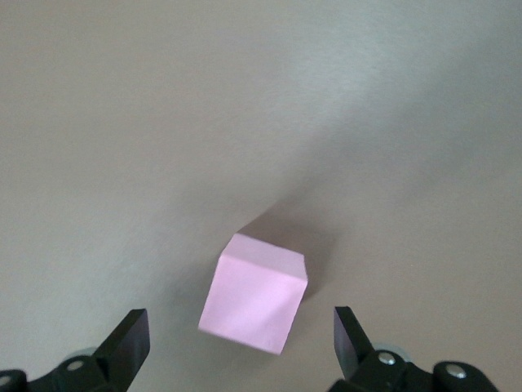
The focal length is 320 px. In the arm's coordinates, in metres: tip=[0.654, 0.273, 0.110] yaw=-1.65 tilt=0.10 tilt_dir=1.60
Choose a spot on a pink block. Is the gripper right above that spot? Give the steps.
Pink block: pixel (259, 282)
Spot straight below the gripper: (254, 275)
Error right in the image ≈ 0.004 m
Error up in the image ≈ -0.005 m
Image right, in the arm's axes = (cos(yaw), sin(yaw)) = (cos(-1.65), sin(-1.65)) = (-0.079, -0.997)
Image up, in the arm's axes = (-sin(yaw), cos(yaw)) = (0.997, -0.079)
Move = error right · image right + error up · image up = 0.004 · (-0.079, -0.997) + (-0.005) · (0.997, -0.079) = (-0.005, -0.004) m
Goal = tip + move = (0.654, 0.273) + (-0.005, -0.004) = (0.649, 0.269) m
Distance to move = √((-0.005)² + (-0.004)²) = 0.006 m
Lined up (within 0.02 m)? 0.006 < 0.02, so yes
